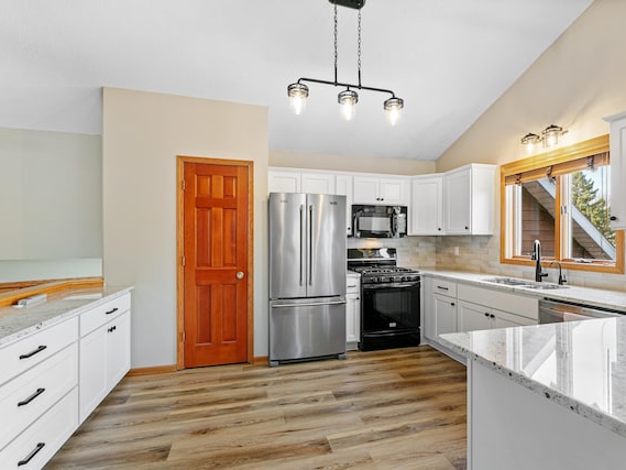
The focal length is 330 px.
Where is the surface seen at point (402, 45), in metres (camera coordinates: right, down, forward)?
(0.79, -1.68, 2.93)

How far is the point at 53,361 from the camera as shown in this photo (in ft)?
6.06

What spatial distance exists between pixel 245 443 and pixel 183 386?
106 centimetres

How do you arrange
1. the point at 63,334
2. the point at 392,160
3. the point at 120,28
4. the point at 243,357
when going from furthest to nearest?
1. the point at 392,160
2. the point at 243,357
3. the point at 120,28
4. the point at 63,334

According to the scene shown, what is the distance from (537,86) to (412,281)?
235cm

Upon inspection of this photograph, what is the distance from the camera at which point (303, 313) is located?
11.2ft

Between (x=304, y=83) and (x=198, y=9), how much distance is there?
1.11m

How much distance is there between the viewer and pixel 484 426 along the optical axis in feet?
3.58

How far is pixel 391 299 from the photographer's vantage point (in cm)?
377

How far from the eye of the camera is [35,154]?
3.60 m

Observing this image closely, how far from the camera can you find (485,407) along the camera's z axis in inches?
42.8

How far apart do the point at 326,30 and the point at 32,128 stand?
3193mm

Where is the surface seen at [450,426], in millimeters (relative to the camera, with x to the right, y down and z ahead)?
(924, 1284, 2213)

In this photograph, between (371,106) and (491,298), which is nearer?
(491,298)

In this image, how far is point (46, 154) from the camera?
11.9 ft

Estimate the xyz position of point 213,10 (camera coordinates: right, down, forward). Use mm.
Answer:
(-744, -1692, 2525)

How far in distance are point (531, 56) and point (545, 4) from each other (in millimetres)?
558

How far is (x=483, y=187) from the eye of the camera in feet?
12.4

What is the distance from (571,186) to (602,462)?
308 cm

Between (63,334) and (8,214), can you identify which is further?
(8,214)

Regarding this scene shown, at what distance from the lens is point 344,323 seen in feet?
11.6

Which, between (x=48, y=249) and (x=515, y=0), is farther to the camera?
(x=48, y=249)

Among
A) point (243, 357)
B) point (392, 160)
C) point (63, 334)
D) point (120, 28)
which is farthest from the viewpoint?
point (392, 160)
